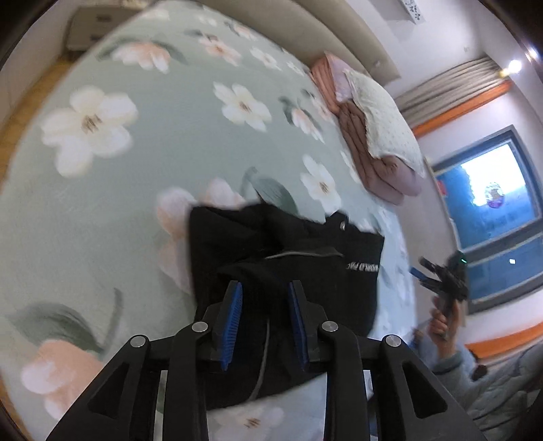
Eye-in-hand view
(1) Which one's further back, pixel (414,288) or pixel (243,50)?
[A] pixel (243,50)
[B] pixel (414,288)
Solution: B
(2) I'm trying to tell which is farther from the camera, pixel (338,92) or pixel (112,106).
[A] pixel (112,106)
[B] pixel (338,92)
Solution: B
(3) Note to self: check how much farther pixel (411,239) is from the camera than pixel (129,110).
[A] 2934 millimeters
[B] 1352 millimeters
Solution: B
(4) Give the depth of pixel (134,299) relative to the camera.
[A] 219 millimeters
[B] 436 millimeters
Solution: A
(5) need distance pixel (243,50) to pixel (414,288)
[A] 933 millimeters
[B] 1757 millimeters
[C] 3307 millimeters
[D] 496 millimeters
Solution: B
